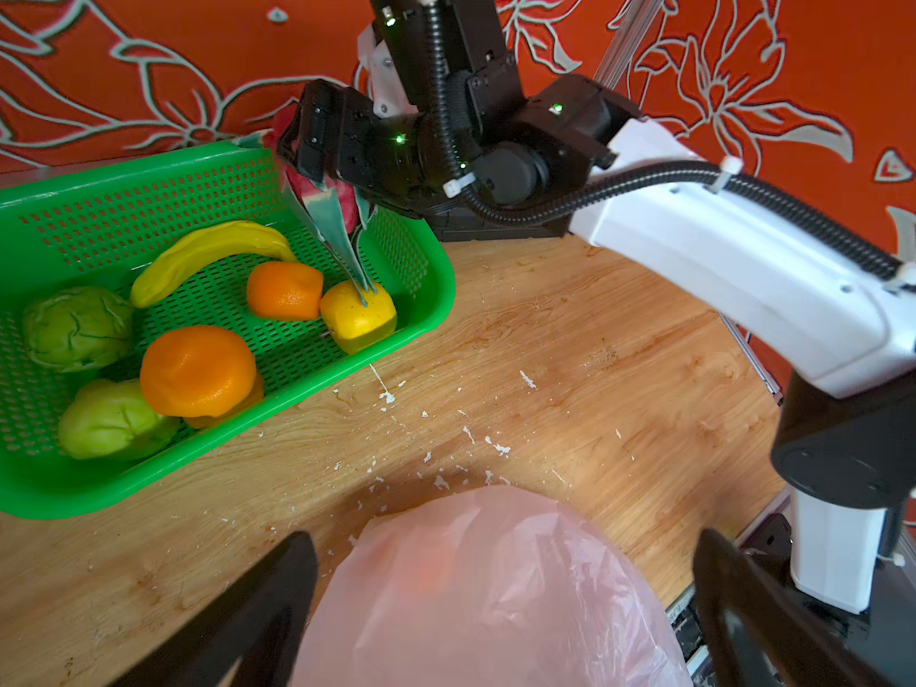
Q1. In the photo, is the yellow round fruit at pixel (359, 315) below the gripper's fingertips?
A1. No.

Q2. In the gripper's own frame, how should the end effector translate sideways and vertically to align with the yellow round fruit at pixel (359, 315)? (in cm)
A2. You'd move 14 cm left and 7 cm down.

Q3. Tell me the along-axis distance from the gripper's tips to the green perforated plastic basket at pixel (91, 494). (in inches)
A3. About 5 in, forward only.

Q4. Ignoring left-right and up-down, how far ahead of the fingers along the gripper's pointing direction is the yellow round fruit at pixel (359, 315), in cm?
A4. Approx. 29 cm.

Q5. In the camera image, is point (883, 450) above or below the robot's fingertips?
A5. Point (883, 450) appears above the robot's fingertips in the camera image.

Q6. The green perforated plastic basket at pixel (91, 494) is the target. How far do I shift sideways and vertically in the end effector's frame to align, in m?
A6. Go 0.28 m left and 0.12 m down.

